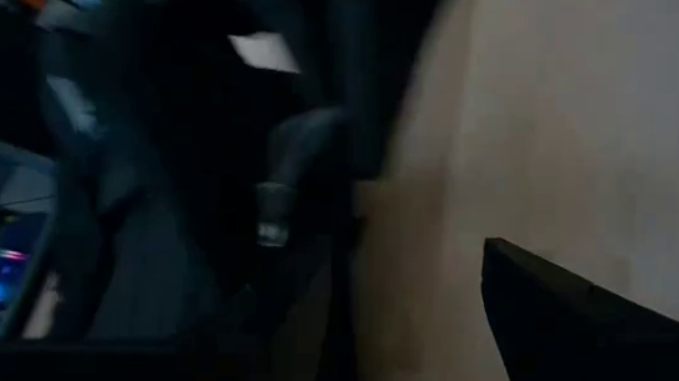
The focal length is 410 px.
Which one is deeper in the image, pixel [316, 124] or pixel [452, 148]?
pixel [452, 148]
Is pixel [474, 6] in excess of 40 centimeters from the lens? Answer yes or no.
no
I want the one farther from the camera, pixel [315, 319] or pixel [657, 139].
pixel [657, 139]
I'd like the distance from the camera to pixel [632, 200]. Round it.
17 centimeters
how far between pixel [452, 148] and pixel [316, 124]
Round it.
12 centimeters
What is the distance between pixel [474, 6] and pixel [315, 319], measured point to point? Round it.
25 centimeters
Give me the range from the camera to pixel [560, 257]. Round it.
18 centimeters
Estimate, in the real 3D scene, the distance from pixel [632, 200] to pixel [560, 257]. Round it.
4 centimeters
